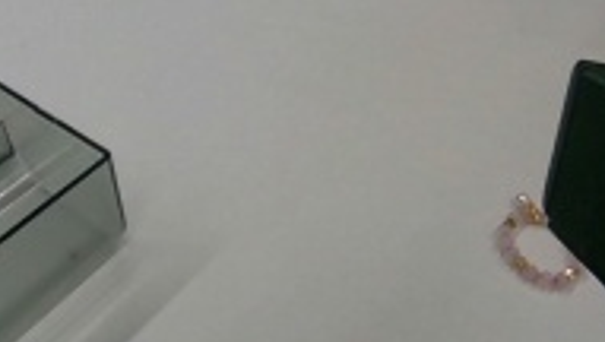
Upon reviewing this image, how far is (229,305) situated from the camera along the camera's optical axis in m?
0.212

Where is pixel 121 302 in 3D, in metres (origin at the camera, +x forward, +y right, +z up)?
(0.213, -0.057, -0.041)

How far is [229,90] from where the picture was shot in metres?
0.285

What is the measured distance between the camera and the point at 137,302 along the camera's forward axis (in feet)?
0.698

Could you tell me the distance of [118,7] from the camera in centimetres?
33.0

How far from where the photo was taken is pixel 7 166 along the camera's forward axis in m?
0.236

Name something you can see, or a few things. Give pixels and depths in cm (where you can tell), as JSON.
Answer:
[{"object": "bracelet", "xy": [533, 248]}, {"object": "box", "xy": [11, 172], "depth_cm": 23.6}]

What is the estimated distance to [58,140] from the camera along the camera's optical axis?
0.674 ft

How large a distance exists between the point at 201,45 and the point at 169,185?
86 mm

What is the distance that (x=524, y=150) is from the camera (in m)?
0.260

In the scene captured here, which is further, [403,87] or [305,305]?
[403,87]

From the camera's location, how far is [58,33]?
12.40 inches

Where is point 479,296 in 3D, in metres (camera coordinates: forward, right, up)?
(0.216, 0.051, -0.037)

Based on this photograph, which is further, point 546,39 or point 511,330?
point 546,39

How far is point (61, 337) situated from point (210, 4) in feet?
0.608

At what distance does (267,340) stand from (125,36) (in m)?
0.172

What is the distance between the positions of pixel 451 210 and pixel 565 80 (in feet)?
0.286

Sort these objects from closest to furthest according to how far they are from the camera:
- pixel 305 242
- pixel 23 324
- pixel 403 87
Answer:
pixel 23 324 < pixel 305 242 < pixel 403 87
